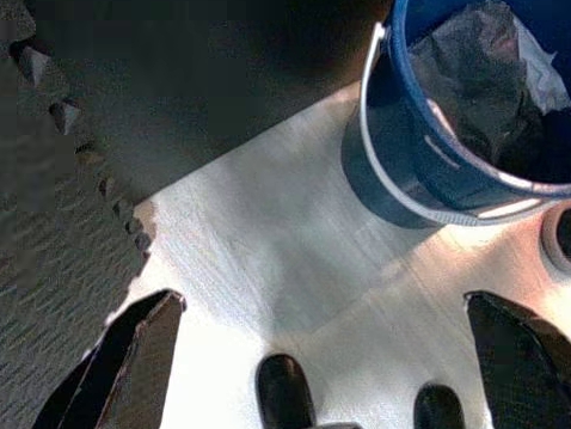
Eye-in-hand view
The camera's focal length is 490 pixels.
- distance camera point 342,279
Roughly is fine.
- Roughly 70 cm.
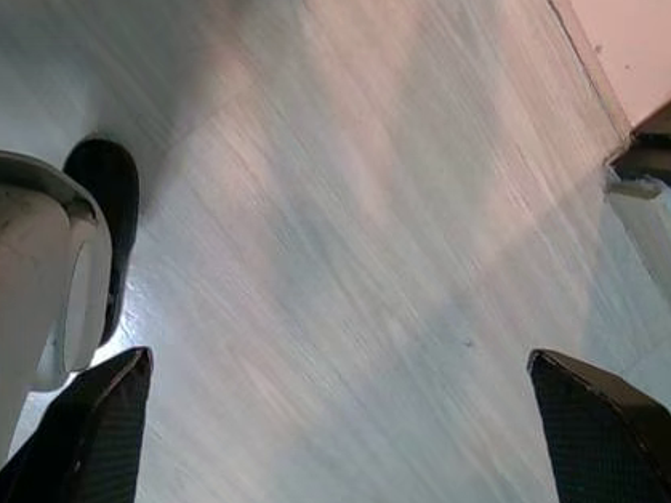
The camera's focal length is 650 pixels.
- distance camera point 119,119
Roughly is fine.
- Roughly 57 cm.
